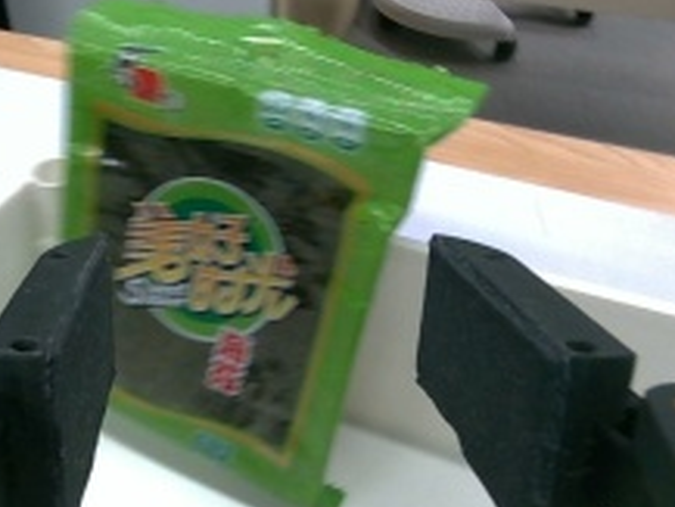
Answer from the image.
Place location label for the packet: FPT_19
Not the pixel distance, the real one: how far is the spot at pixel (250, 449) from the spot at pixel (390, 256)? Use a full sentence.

The spot at pixel (250, 449) and the spot at pixel (390, 256) are 2.9 inches apart.

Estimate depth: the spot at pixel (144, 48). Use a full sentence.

In camera coordinates, the spot at pixel (144, 48) has a depth of 7.1 inches.

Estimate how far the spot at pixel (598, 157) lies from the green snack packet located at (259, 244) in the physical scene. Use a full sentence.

A straight line from the green snack packet located at (259, 244) to the spot at pixel (598, 157) would be 11.6 inches long.

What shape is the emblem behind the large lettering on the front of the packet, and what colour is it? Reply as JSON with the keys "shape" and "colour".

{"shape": "circle", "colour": "green"}

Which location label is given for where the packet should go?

FPT_19

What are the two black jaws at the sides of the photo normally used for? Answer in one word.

Gripping

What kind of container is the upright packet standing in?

A white or cream bin

